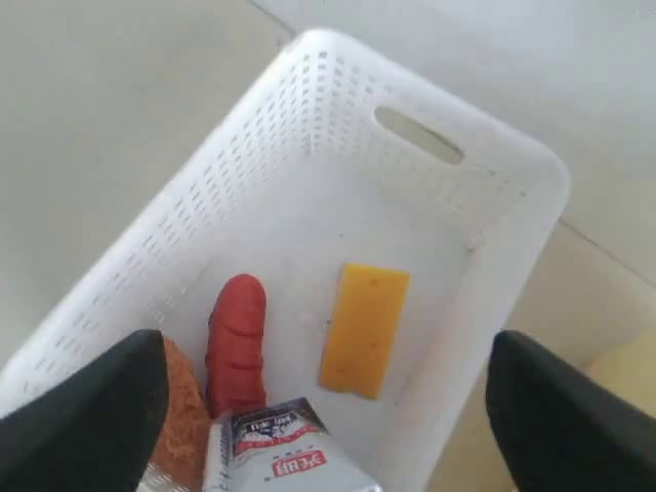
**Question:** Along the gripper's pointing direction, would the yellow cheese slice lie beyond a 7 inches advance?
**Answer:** Nope.

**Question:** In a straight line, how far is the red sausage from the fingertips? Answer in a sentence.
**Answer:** The straight-line distance between the gripper tips and the red sausage is 5.4 inches.

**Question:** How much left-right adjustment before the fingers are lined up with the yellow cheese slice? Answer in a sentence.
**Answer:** Measured sideways from the fingers, the position of the yellow cheese slice is 0.7 inches to the right.

